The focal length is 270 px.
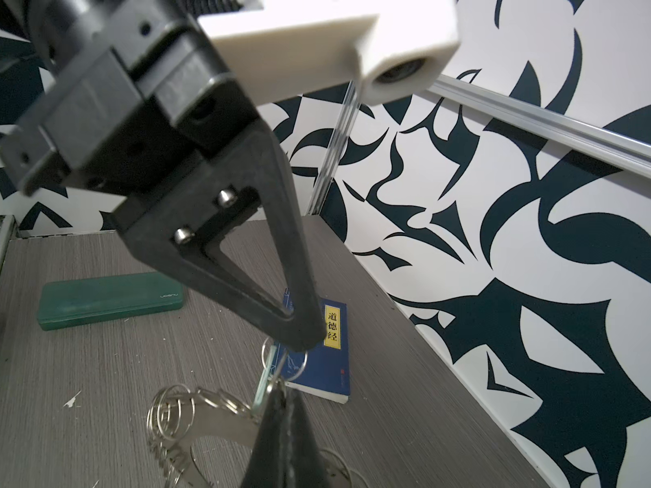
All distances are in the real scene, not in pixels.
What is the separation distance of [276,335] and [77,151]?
8.4 centimetres

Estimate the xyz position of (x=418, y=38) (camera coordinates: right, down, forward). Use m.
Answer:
(0.028, -0.060, 0.091)

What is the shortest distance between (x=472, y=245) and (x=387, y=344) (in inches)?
9.55

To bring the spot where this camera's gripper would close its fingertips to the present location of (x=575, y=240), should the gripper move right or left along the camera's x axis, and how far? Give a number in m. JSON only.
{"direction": "right", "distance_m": 0.378}

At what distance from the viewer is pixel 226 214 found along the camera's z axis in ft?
0.34

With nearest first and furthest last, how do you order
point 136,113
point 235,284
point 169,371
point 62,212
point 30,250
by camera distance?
point 136,113 < point 235,284 < point 169,371 < point 30,250 < point 62,212

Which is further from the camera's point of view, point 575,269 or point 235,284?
point 575,269

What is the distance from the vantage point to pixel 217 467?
31.4cm

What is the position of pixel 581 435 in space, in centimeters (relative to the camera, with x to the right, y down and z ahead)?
(38.2, 27.3, 47.8)

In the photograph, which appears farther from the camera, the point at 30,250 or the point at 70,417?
the point at 30,250

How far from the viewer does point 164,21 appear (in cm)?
5.9

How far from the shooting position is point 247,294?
0.339 ft

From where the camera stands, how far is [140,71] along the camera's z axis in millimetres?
62

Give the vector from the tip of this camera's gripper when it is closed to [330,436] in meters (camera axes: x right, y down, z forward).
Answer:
(0.020, 0.208, 0.303)

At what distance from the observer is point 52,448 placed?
261mm

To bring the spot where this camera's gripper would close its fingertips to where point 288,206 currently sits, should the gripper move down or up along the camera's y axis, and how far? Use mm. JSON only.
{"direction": "up", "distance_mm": 63}

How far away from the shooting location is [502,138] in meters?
0.52

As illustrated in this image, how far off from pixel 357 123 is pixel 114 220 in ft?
2.42

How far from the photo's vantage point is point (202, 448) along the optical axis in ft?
1.05

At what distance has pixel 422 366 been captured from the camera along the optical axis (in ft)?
1.84

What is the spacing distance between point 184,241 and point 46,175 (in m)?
0.04

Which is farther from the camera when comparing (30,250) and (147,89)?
(30,250)

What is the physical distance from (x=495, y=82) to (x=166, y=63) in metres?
0.59

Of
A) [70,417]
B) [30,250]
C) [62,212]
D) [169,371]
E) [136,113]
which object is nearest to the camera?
[136,113]

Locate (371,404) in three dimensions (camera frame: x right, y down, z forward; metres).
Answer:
(0.070, 0.245, 0.457)

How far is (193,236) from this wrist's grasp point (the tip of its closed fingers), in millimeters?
64

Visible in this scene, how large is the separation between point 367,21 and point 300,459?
0.392 feet
